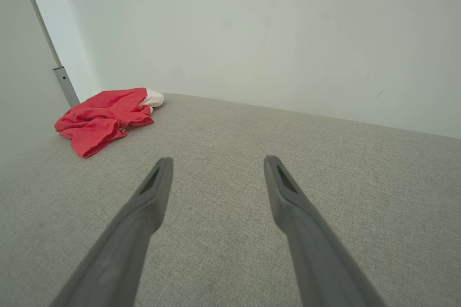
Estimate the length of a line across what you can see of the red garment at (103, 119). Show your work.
Actual size: about 14.9 cm
Edge pixels: (68, 138), (145, 97)
Size in the image = sqrt((145 - 68)^2 + (138 - 97)^2) = 87 px
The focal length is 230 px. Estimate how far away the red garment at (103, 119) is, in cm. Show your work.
Depth = focal length * actual size / size in the image = 230 * 14.9 / 87 = 39.4 cm
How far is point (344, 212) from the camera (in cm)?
20.4
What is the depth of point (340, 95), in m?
0.522
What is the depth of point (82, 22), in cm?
92.7
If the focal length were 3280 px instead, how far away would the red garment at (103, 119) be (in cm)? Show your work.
Depth = focal length * actual size / size in the image = 3280 * 14.9 / 87 = 561.7 cm
